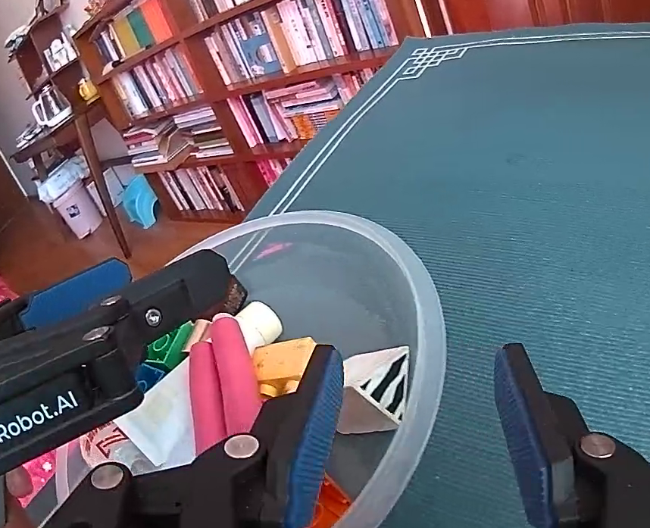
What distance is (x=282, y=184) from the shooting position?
15.48 inches

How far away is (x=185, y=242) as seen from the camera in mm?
2084

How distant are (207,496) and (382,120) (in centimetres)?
37.7

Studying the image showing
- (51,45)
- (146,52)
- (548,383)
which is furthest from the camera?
(51,45)

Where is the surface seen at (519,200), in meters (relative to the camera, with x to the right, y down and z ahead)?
(0.111, -0.037, 0.250)

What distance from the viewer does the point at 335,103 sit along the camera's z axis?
134.1cm

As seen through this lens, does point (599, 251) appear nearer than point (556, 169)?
Yes

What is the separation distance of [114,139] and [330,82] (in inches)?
61.14

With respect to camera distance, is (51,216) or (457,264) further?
(51,216)

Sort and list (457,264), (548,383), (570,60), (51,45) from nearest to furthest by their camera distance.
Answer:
(548,383) < (457,264) < (570,60) < (51,45)

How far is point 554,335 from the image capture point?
180 millimetres

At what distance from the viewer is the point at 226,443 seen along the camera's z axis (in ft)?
0.28

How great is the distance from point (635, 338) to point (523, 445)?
11.9 centimetres

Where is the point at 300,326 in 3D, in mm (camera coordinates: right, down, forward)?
(-14, 33, 249)

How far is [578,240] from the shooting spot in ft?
0.69

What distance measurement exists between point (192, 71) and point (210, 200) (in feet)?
2.08

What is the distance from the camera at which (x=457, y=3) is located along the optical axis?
1.06 meters

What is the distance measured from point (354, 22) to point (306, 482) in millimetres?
1240

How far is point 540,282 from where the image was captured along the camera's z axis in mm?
203

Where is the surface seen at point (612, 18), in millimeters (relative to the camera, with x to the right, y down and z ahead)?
(657, -586, 830)

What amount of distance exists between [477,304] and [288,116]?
4.524 feet

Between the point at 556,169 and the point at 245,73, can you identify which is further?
the point at 245,73

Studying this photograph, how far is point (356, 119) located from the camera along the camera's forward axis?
42.4cm
